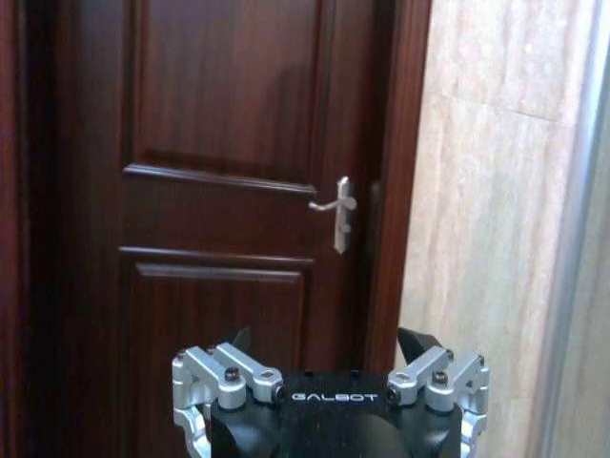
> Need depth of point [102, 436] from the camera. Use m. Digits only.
0.750
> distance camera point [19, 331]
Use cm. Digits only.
58.4
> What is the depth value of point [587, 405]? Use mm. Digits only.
960
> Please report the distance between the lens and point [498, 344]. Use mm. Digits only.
884
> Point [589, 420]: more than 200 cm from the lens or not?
No.
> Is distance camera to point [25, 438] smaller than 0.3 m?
No.
